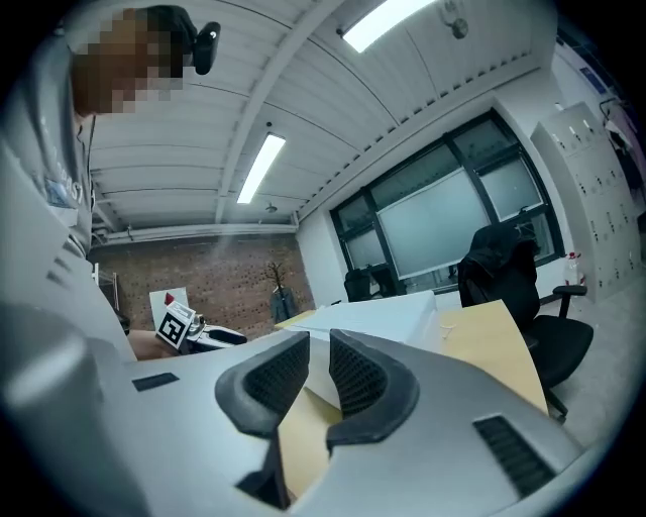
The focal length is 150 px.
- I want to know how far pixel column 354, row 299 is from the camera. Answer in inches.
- 102.8 in, roughly.
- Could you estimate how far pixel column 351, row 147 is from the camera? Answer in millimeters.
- Pixel column 351, row 147 sits about 2108 mm away.
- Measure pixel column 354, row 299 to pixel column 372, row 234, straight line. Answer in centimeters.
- Roughly 126.8 cm in a straight line.
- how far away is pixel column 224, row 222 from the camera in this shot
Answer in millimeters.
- Close to 3040 mm.
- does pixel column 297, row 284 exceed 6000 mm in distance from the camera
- no
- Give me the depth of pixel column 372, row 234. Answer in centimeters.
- Roughly 284.3 cm.
